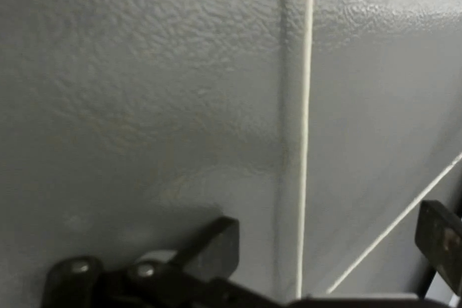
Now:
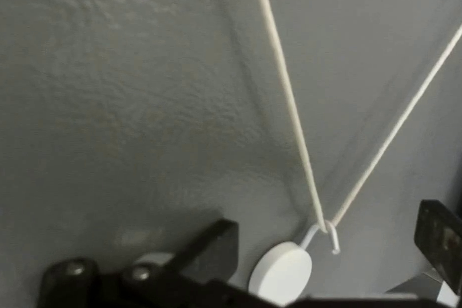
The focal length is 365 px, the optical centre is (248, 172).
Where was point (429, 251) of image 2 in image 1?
on the gripper
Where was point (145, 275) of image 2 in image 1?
on the gripper
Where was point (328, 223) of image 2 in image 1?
hidden
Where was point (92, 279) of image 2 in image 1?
on the gripper
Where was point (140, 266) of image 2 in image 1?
on the gripper
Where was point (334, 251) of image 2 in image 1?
out of view
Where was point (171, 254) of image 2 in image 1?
on the gripper
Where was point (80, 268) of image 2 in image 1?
on the gripper
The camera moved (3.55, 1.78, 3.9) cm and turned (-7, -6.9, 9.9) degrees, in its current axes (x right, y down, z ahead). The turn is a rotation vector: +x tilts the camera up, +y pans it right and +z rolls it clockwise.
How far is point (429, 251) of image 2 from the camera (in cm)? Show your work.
Same point in image 1: it moves with the camera, so can't triangulate
Depth ≈ 14.7 cm
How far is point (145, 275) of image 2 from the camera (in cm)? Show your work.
Same point in image 1: it moves with the camera, so can't triangulate
Depth ≈ 10.7 cm
